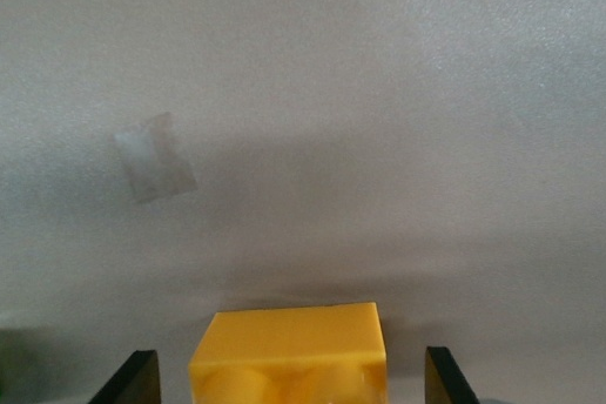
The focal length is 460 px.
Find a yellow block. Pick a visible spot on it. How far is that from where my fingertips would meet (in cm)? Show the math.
Where the fingertips would meet: at (294, 358), depth ≈ 16.4 cm
Yellow block: at (289, 383), depth ≈ 14.3 cm
Forward = object depth - fingertip depth = 14.3 - 16.4 = -2.1 cm
Right of the fingertips ≈ 0.0 cm
Down from the fingertips ≈ 0.0 cm
Distance = √(forward² + right² + down²) = √((-2.1)² + 0.0² + 0.0²) = 2.1 cm
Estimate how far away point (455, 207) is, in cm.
17.0
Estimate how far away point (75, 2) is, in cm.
15.7
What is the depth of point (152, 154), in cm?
16.6
